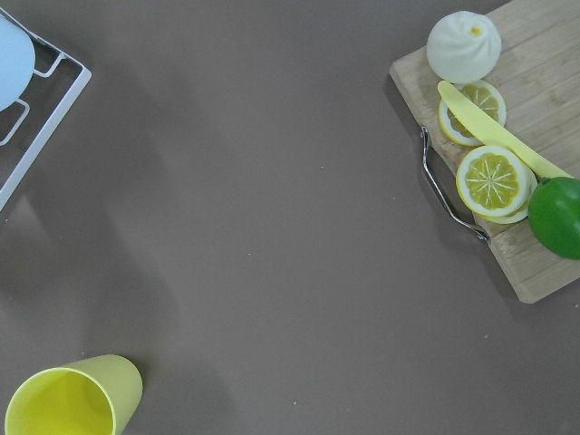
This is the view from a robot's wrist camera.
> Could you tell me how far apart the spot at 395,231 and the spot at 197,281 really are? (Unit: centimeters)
18.2 cm
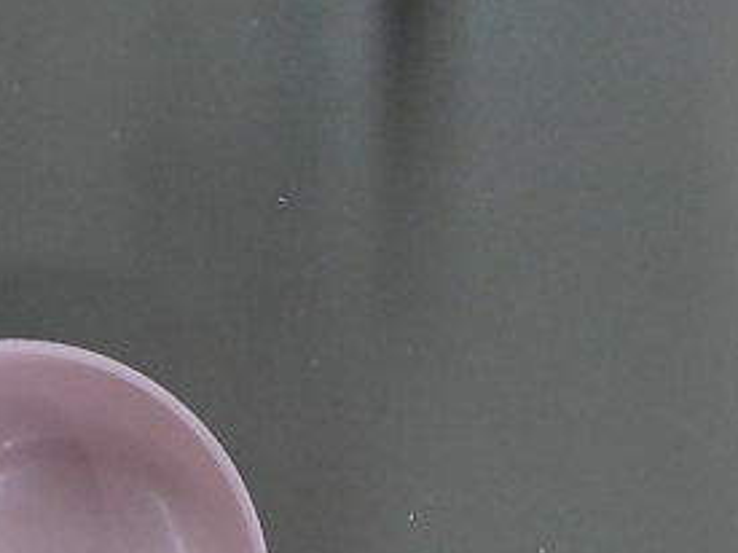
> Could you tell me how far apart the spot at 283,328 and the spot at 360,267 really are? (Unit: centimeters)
3.0 cm
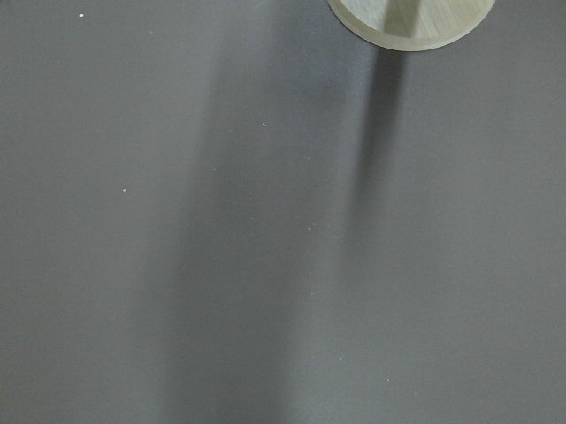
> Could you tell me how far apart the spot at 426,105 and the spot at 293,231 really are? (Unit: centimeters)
14.8 cm
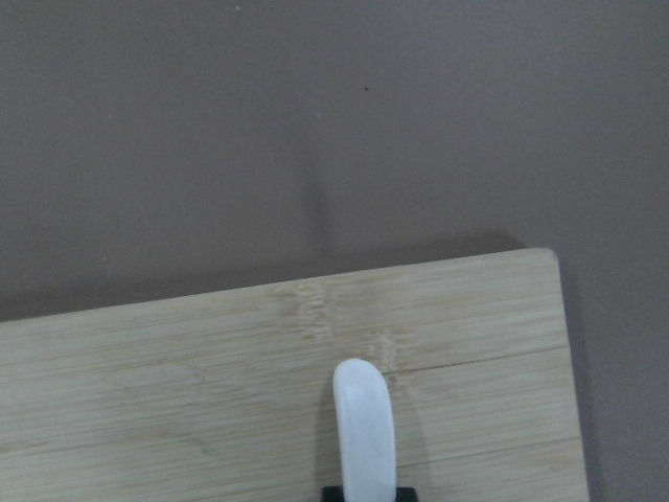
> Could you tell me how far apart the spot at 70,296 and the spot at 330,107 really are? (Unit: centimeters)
11.4 cm
